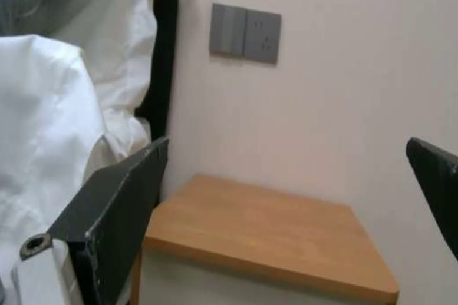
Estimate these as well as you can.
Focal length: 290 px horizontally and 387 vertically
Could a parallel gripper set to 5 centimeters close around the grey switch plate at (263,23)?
nope

